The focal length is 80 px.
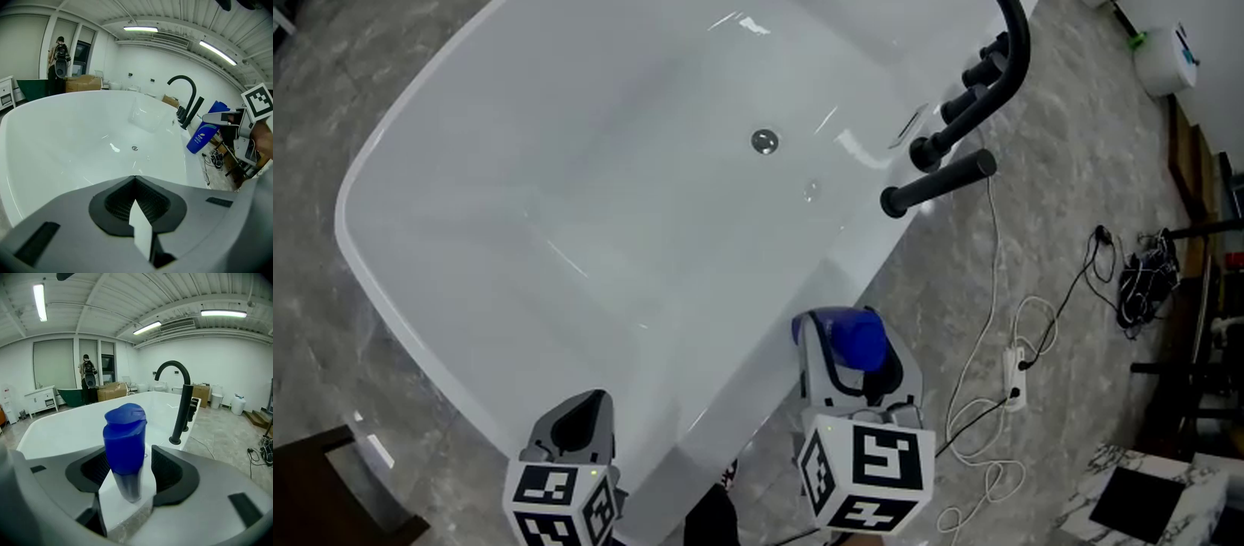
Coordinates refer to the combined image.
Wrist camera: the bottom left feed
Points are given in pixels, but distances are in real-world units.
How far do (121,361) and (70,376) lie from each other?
7.928 ft

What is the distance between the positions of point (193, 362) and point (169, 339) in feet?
4.715

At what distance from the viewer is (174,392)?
2.787 m

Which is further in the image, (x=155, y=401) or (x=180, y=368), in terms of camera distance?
(x=155, y=401)

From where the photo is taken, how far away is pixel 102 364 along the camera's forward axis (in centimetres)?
317.6

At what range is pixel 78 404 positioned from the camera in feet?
7.398

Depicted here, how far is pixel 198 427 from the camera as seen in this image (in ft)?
3.882

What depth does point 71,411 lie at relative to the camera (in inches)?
20.57

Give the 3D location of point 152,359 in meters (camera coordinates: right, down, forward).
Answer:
(0.834, -2.518, 3.612)

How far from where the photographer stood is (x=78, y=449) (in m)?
0.559

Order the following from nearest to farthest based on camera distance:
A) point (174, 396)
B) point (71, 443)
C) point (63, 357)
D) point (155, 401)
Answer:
1. point (71, 443)
2. point (174, 396)
3. point (155, 401)
4. point (63, 357)

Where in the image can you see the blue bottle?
(124, 438)

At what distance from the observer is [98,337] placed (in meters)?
2.493

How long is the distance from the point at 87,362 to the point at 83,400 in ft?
3.922

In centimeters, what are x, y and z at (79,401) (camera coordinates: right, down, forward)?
(-184.5, -25.1, 226.5)

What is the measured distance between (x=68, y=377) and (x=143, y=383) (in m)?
3.528

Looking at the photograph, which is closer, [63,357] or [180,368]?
[180,368]

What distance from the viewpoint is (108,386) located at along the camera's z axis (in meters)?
2.456
